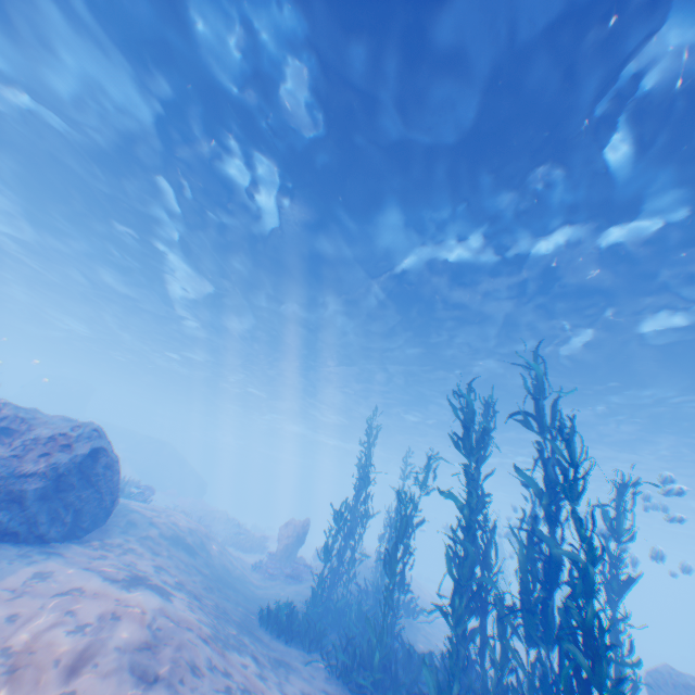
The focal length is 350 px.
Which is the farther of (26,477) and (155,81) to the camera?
(155,81)

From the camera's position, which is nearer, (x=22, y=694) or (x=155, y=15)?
(x=22, y=694)

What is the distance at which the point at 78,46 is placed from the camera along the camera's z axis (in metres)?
9.91

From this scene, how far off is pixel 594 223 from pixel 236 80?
36.3 feet

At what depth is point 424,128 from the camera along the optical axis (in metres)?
9.34

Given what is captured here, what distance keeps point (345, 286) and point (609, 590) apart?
43.8 feet

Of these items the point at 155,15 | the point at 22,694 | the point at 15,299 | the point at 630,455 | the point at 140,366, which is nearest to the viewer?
the point at 22,694

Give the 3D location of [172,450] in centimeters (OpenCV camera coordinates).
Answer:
(-2131, 1247, 4222)

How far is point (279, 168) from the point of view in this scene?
1167 cm

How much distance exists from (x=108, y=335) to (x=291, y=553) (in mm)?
27412

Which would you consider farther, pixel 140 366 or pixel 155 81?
pixel 140 366

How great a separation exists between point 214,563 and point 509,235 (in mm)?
15261

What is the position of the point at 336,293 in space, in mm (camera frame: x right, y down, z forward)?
(-559, -2637, 17047)

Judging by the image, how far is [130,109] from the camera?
11.2 metres

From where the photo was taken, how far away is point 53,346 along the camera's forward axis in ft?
142

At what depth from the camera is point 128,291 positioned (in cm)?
2328

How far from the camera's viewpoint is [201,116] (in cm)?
1079

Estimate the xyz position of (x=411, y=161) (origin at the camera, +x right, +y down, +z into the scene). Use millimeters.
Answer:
(1868, -5477, 10219)

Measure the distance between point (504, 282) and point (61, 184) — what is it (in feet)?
63.9

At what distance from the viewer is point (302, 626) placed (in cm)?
916

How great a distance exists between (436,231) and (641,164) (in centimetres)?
552

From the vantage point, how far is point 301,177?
11.7 m

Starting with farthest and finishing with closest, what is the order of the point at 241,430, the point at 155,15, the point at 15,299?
the point at 241,430
the point at 15,299
the point at 155,15
